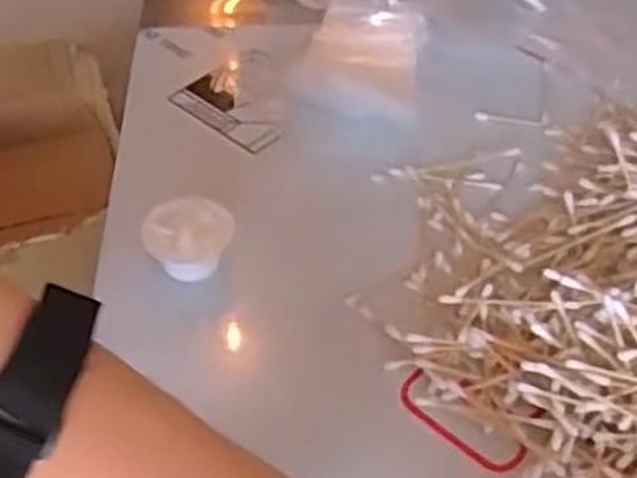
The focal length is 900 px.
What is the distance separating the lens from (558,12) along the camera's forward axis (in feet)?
2.306

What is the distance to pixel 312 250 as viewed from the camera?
0.562 meters

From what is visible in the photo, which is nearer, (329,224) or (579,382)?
(579,382)

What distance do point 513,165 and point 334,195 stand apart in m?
0.119

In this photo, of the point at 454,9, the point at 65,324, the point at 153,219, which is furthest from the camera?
the point at 454,9

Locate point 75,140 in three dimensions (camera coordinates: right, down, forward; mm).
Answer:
(-350, -143, 1264)

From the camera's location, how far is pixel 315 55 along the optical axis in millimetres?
672

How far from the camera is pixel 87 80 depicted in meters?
1.244

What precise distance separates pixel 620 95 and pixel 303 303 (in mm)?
283

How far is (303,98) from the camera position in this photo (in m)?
0.654

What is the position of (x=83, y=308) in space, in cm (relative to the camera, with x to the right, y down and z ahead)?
(-7.9, 2.3, 29.6)

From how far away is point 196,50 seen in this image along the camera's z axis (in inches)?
27.69

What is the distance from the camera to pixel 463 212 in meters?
0.583

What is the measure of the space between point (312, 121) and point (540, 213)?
6.56 inches

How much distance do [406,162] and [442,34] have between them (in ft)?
0.518

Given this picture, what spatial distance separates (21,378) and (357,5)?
496 mm

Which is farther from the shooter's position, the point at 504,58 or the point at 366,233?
the point at 504,58

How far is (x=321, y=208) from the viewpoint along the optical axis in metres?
0.590

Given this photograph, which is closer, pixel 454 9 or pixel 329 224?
pixel 329 224

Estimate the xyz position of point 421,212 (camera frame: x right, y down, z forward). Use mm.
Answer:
(63, -17, 582)

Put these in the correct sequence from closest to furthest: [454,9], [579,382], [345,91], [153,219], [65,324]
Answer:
[65,324] → [579,382] → [153,219] → [345,91] → [454,9]

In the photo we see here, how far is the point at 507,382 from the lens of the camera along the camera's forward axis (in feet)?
1.588

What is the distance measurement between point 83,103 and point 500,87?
74.3 cm
